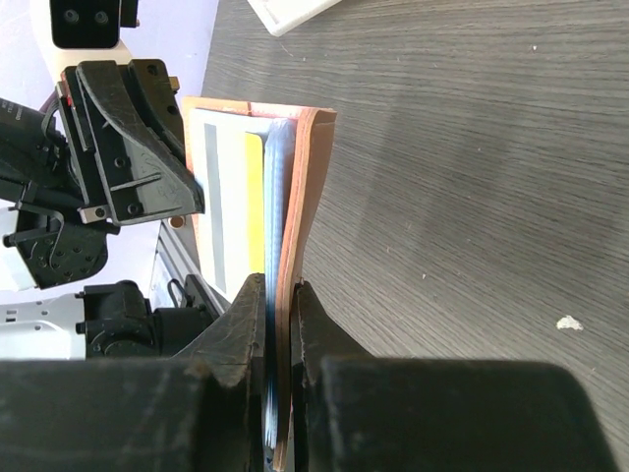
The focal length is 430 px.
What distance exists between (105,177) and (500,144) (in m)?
0.22

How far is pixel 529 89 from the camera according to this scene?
21.1 centimetres

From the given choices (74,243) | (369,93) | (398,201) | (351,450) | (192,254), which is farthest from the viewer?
(192,254)

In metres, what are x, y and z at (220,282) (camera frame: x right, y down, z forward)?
(-0.049, 0.024, 0.220)

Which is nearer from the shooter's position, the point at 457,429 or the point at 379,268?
the point at 457,429

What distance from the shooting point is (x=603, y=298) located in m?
0.18

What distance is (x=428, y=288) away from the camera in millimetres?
254

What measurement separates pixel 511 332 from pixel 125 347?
0.37 meters

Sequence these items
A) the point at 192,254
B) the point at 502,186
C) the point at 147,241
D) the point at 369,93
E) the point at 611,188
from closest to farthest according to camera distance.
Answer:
the point at 611,188
the point at 502,186
the point at 369,93
the point at 192,254
the point at 147,241

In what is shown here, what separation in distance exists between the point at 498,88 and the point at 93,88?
0.22m

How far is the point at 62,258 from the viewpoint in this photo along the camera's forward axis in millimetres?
345

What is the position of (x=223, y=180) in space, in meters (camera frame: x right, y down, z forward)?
(-0.041, -0.025, 0.188)

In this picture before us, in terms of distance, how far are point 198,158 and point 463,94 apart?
151 millimetres

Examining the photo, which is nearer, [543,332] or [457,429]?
[457,429]

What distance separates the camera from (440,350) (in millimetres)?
244

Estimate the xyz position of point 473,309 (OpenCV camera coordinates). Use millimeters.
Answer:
(83, 39, 229)

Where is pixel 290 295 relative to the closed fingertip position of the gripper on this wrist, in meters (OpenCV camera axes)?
(0.005, -0.002, -0.038)

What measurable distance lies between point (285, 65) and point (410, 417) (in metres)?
0.43

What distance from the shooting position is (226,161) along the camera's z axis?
182mm

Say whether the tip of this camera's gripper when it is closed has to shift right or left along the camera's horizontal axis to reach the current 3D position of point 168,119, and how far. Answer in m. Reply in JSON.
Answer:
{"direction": "left", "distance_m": 0.077}

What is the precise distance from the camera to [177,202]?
0.733ft

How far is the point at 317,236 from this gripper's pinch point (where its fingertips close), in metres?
0.20

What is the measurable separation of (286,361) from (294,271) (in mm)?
24

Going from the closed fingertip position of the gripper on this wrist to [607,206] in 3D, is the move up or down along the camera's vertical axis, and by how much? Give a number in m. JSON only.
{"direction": "up", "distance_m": 0.030}

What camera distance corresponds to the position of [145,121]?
0.838 feet

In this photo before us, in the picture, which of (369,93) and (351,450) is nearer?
(351,450)

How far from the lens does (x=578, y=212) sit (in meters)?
0.19
